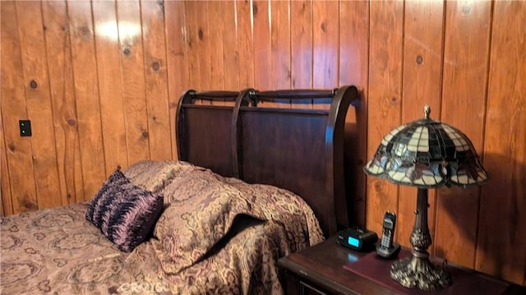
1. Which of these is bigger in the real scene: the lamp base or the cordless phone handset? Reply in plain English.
The lamp base.
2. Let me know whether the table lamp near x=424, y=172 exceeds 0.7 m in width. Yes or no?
no
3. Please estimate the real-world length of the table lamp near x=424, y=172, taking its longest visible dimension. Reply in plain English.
0.61 m end to end.
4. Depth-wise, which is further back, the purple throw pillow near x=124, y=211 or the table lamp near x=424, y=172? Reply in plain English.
The more distant is the purple throw pillow.
